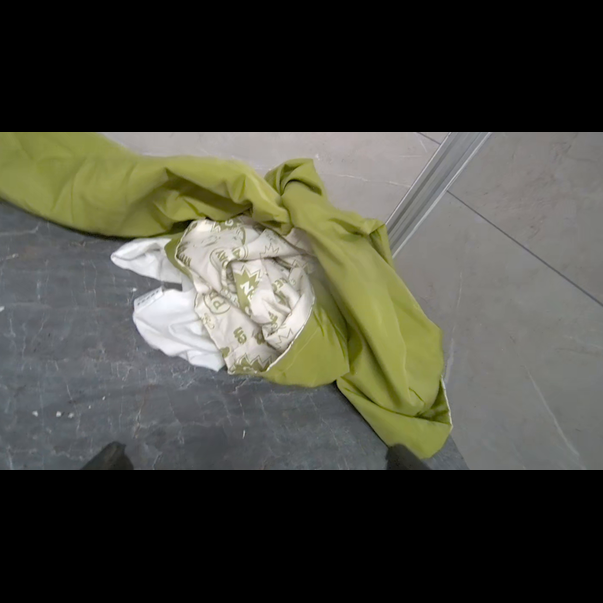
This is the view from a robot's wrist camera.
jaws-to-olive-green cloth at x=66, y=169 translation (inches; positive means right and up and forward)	-7, 2, 10
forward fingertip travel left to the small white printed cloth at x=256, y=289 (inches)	7
